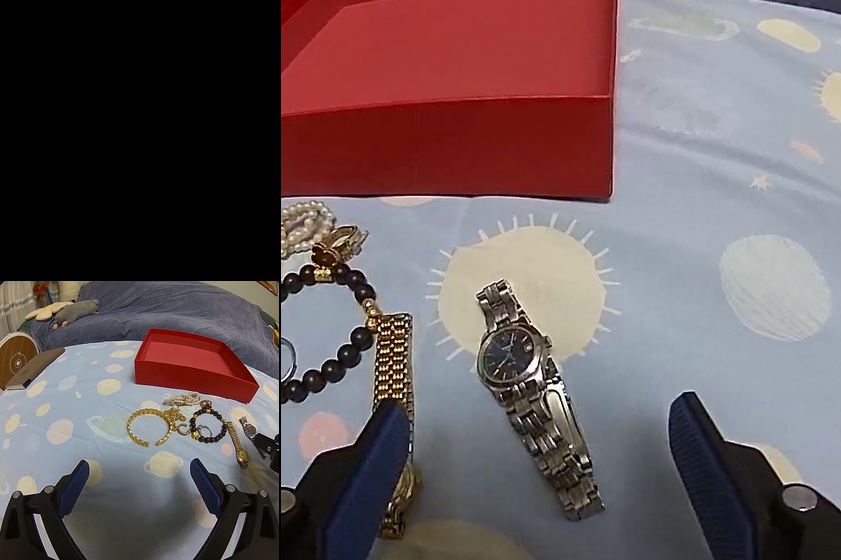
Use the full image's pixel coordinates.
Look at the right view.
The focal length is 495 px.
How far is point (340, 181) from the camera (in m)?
0.209
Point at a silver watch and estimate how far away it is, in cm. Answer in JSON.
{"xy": [534, 392], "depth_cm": 14.6}
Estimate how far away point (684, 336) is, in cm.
15.9
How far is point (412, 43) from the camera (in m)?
0.302
